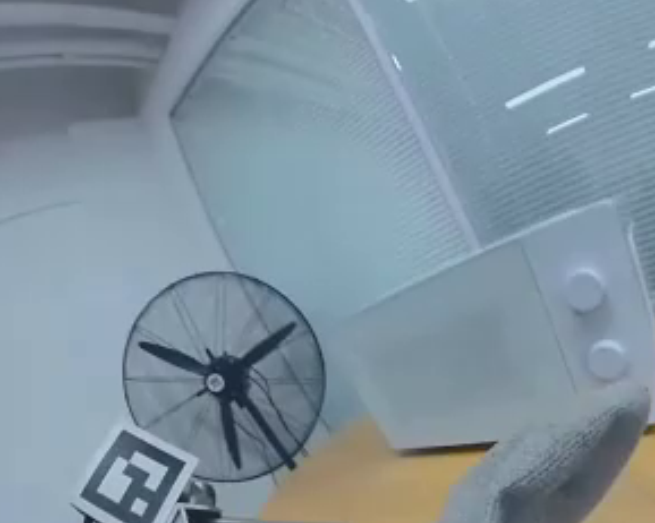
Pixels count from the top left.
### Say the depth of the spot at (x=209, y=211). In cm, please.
182.0 cm.

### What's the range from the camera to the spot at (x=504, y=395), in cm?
34.8 cm.

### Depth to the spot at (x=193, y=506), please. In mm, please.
195 mm.

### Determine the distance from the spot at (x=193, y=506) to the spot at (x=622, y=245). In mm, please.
386 mm.

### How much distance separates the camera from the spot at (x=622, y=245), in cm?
23.0 cm.

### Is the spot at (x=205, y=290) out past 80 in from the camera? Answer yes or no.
No.

